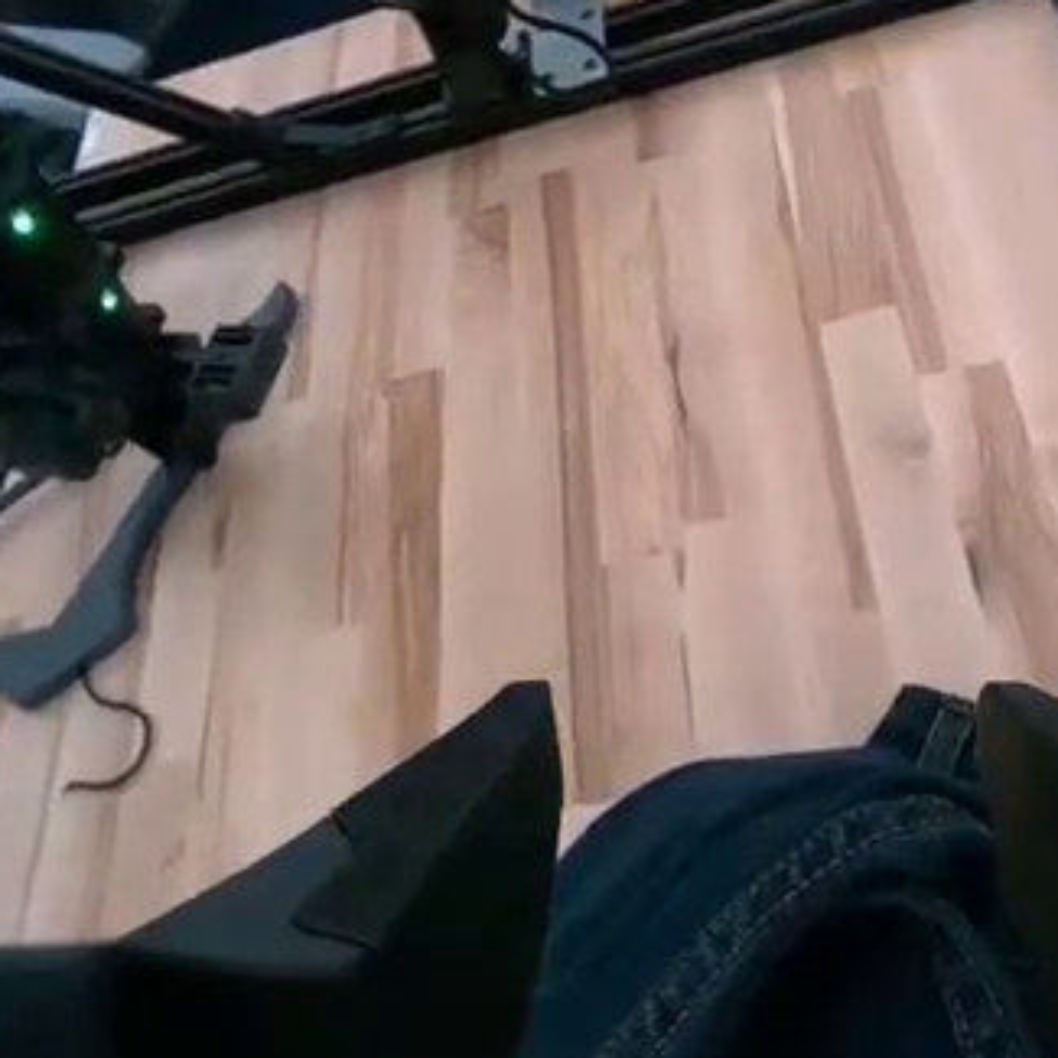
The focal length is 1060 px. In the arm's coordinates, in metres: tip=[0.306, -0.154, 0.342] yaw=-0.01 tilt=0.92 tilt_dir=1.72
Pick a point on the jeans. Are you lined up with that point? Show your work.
Jeans: pixel (773, 909)
Going straight down, the gripper lands at: (845, 933)
Offset right in the picture ≈ -0.013 m
Offset up in the picture ≈ 0.004 m
Picture right, in the arm's axes = (cos(yaw), sin(yaw)) = (cos(-0.01), sin(-0.01)) = (1.000, -0.010)
Picture up, in the arm's axes = (-sin(yaw), cos(yaw)) = (0.010, 1.000)
Move = offset right * picture right + offset up * picture up = -0.013 * (1.000, -0.010) + 0.004 * (0.010, 1.000) = (-0.013, 0.004) m
Target = tip + move = (0.306, -0.154) + (-0.013, 0.004) = (0.293, -0.150) m
Length of the move = sqrt((-0.013)^2 + 0.004^2) = 0.014 m
Lined up (within 0.02 m)? 0.014 < 0.02, so yes
